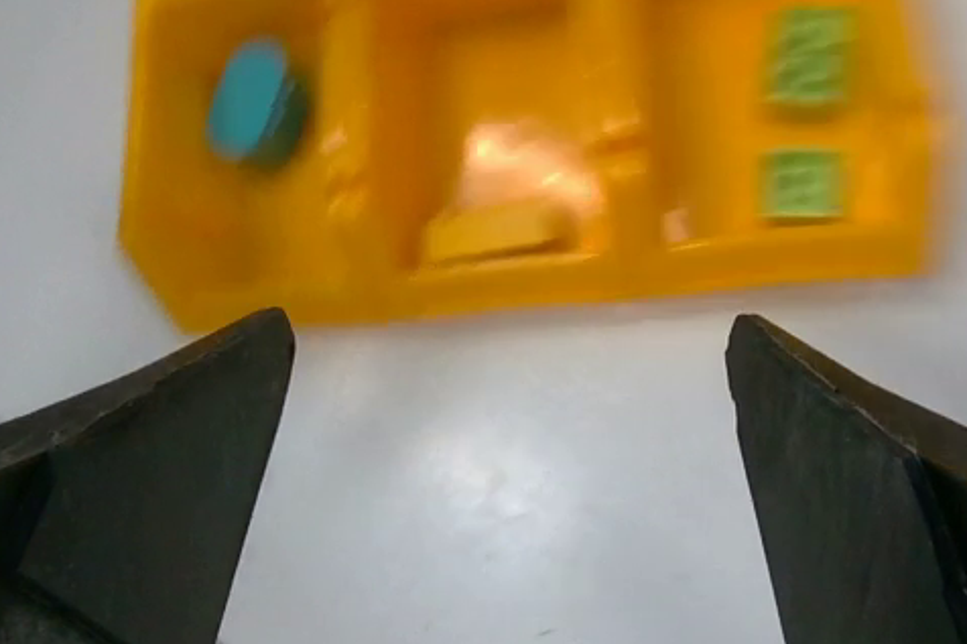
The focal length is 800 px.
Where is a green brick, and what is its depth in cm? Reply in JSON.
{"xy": [799, 177], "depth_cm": 34.0}
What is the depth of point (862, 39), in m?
0.35
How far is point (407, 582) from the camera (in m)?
0.37
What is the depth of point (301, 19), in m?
0.41
